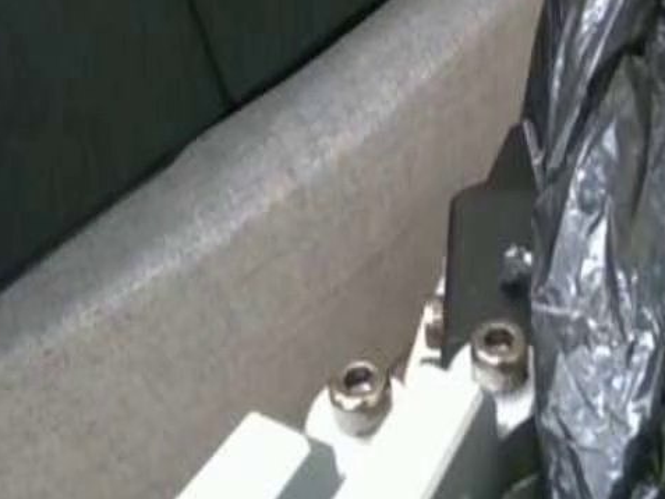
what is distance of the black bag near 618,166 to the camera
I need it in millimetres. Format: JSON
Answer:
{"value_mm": 87}
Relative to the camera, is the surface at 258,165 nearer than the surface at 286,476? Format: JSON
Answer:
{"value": false}
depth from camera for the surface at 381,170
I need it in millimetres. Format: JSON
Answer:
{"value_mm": 346}
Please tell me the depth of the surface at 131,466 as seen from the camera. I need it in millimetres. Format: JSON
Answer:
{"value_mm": 362}
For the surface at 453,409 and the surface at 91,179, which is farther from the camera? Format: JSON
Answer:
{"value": "surface at 91,179"}
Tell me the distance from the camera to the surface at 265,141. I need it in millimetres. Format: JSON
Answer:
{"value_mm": 322}
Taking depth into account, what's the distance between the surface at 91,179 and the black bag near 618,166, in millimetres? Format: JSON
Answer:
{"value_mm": 256}
